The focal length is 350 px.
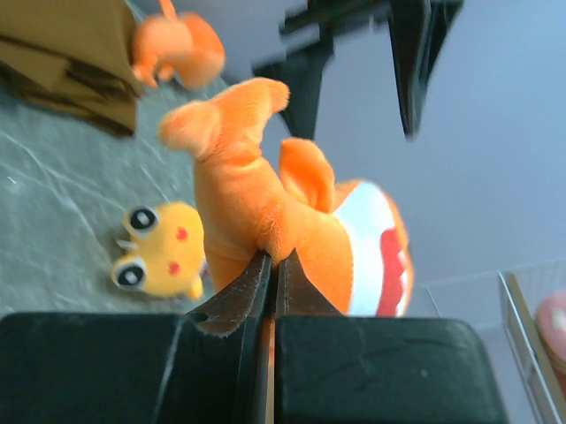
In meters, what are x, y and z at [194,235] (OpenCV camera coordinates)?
(-0.115, 0.030, 0.418)

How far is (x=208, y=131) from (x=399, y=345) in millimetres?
98

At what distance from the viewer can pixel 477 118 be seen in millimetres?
644

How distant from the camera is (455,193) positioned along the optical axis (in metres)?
0.643

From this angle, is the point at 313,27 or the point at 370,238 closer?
the point at 370,238

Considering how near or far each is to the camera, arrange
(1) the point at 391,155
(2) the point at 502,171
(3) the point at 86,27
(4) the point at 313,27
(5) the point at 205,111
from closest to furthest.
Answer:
(5) the point at 205,111, (4) the point at 313,27, (3) the point at 86,27, (2) the point at 502,171, (1) the point at 391,155

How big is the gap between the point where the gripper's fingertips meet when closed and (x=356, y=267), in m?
0.044

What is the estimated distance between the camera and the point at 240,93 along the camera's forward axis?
0.124 meters

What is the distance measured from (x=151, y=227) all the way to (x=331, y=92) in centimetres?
54.6

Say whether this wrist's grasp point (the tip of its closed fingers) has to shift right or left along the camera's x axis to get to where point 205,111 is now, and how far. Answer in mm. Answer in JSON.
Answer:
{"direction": "left", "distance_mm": 23}

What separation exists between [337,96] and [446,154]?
0.269 meters

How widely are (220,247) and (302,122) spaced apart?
0.171m

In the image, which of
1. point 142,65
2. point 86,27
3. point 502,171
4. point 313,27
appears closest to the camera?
point 313,27

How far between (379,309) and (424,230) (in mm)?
523

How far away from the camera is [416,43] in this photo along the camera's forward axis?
0.652ft

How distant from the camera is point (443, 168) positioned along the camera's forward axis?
2.162 feet

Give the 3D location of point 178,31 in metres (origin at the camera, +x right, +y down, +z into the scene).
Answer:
(-0.174, -0.280, 0.539)

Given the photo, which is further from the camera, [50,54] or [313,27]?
[50,54]

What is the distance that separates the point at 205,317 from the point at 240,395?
0.68 inches

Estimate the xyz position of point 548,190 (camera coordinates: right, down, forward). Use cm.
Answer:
(43.8, -3.4, 58.1)

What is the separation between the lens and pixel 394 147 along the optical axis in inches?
27.76

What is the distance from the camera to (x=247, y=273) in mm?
107

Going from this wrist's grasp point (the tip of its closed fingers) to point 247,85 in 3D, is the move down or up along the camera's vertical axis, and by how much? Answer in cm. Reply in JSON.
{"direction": "up", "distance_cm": 6.4}

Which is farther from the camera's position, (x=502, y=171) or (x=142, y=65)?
(x=502, y=171)

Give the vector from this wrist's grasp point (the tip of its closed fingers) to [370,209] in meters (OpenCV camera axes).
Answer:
(0.052, -0.019, 0.052)

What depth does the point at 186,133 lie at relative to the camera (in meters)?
0.110

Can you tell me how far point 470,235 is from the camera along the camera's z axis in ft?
2.039
